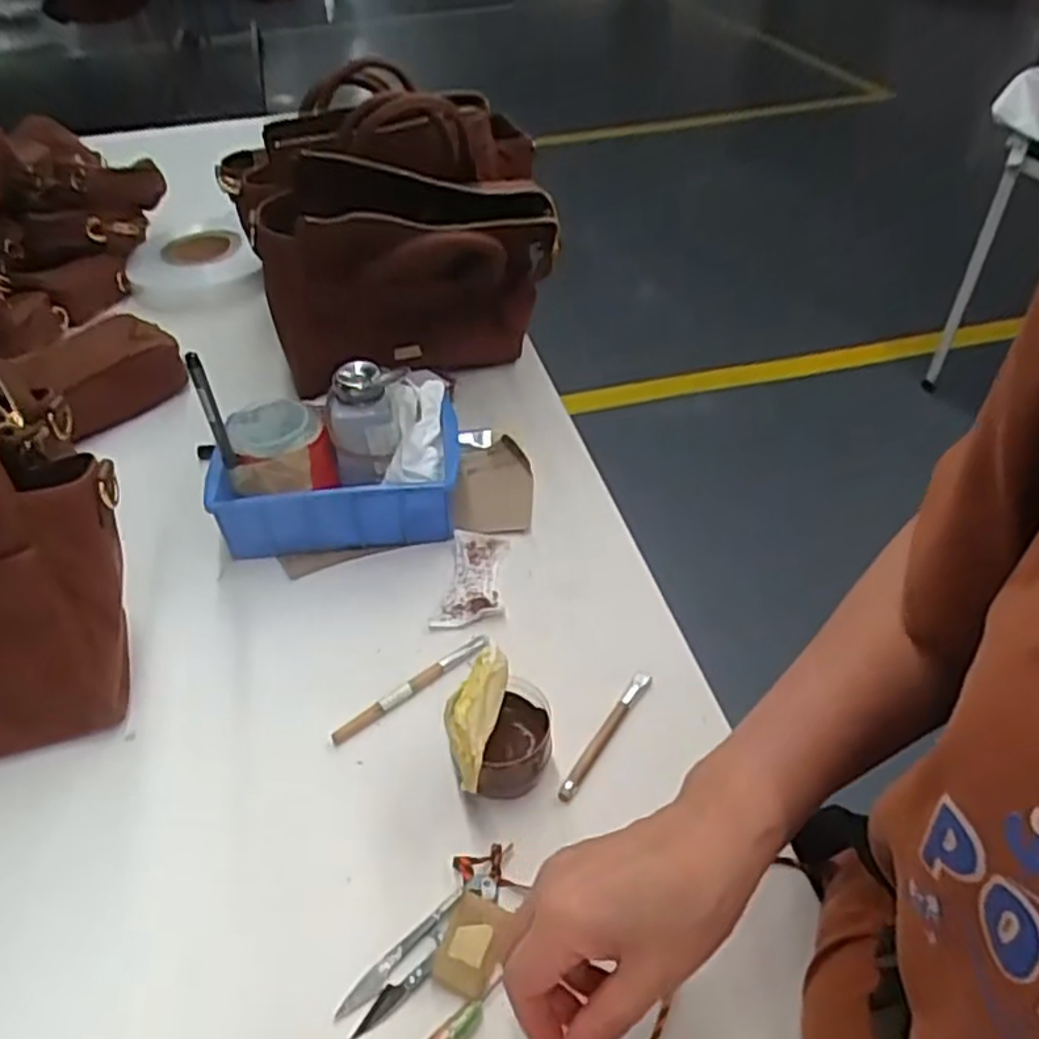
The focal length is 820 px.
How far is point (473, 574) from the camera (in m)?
0.621
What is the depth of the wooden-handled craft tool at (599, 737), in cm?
52.1
